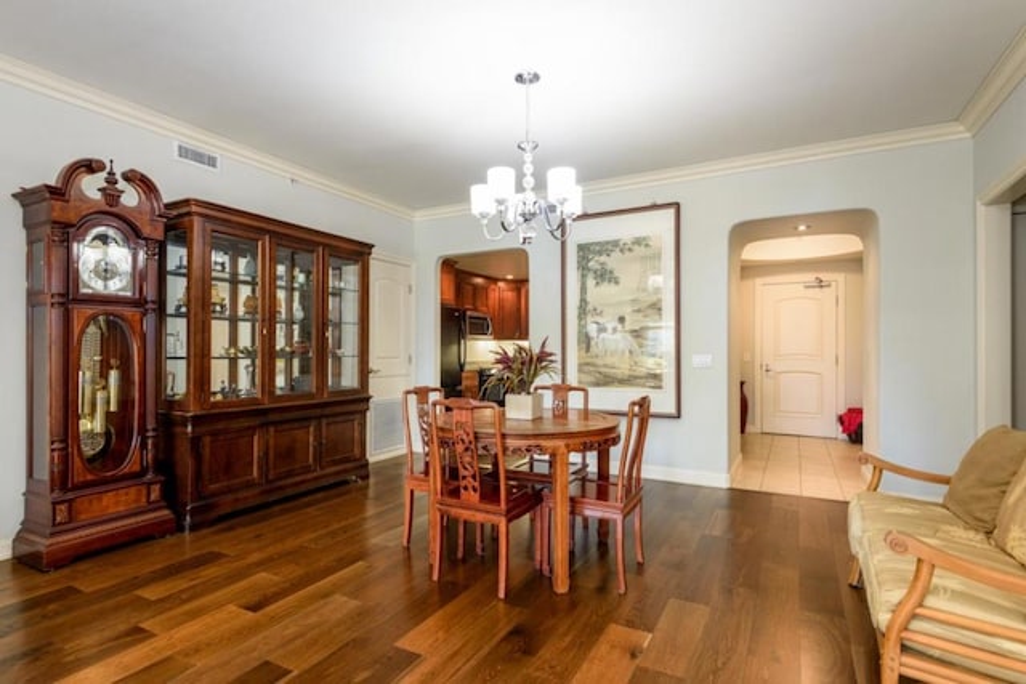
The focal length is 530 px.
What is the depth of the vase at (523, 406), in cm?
314.3
